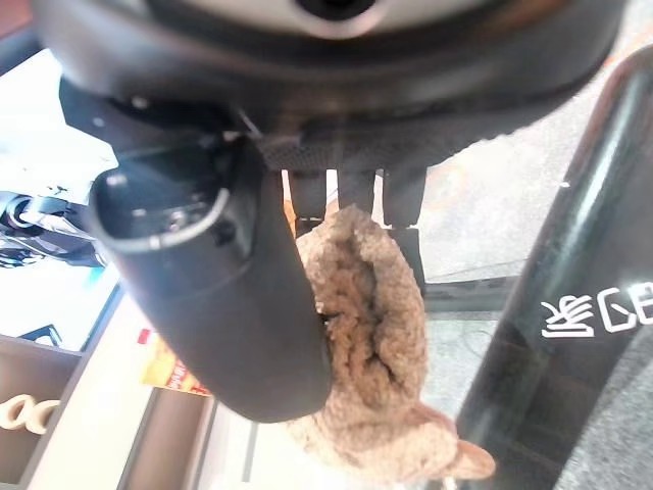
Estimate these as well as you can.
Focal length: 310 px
Between point (262, 376) and point (436, 423), the object deeper in the scene is point (436, 423).
The distance from the camera to point (347, 243) is 87 mm.
Seen from the camera, point (337, 442) lies at a depth of 89 mm.
The camera sees point (382, 400) at a depth of 81 mm.
Measured point to point, point (347, 243) and point (337, 442) are 58 mm apart.
The estimated depth of point (234, 360) from the camera is 62 mm.
